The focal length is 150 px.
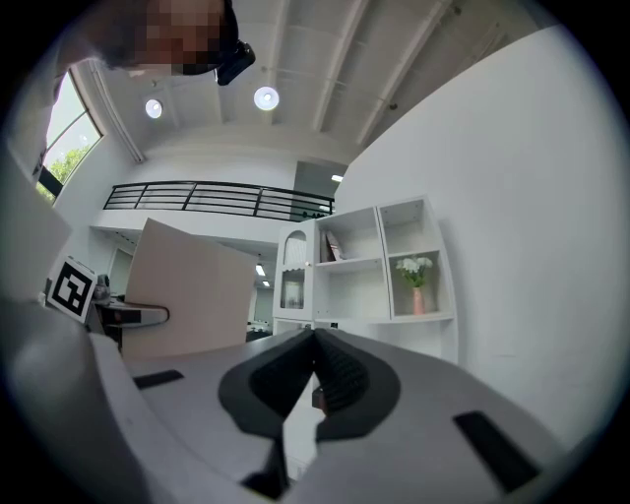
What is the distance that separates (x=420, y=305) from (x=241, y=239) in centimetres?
255.3

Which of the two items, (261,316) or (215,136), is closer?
(215,136)

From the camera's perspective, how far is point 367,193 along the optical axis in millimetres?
1719

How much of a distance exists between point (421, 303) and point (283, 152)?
420.5 centimetres

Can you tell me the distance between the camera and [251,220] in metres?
2.561

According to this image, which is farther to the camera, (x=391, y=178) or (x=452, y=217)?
(x=391, y=178)

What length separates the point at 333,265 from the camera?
2.773 feet

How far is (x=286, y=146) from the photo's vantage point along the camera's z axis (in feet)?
11.378

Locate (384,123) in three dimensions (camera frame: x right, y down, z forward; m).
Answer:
(1.971, -3.701, 3.254)

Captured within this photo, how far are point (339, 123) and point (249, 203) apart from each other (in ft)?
11.494

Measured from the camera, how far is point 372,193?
1599mm

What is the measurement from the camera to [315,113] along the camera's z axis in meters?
3.394

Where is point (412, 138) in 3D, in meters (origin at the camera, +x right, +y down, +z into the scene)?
(0.891, -1.045, 1.019)

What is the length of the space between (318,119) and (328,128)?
418 millimetres

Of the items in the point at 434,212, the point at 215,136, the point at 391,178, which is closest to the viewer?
the point at 434,212

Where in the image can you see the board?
(187, 295)

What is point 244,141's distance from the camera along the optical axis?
10.613 ft

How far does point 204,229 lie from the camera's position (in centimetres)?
224.7
